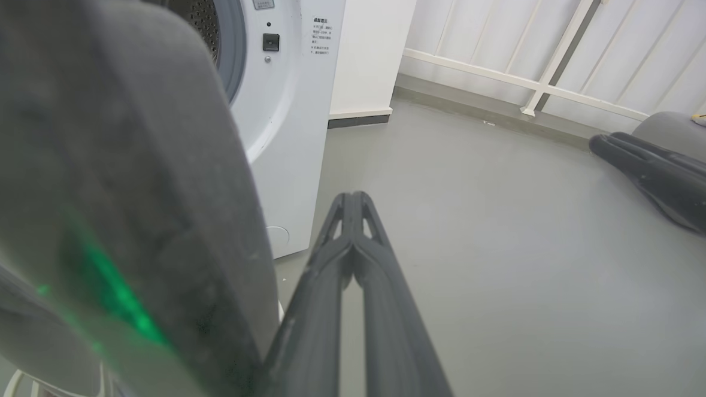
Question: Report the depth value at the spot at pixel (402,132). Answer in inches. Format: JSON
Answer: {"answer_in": 51.2}

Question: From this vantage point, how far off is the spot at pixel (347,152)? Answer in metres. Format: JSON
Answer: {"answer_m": 1.099}

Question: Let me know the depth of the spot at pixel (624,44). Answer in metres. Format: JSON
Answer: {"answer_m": 1.092}

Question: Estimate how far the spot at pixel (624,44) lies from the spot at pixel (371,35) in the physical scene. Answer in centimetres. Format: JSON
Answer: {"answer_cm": 103.0}

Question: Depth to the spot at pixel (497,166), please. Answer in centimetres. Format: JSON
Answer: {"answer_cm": 121.2}

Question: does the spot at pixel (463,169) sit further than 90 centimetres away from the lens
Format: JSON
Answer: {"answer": true}

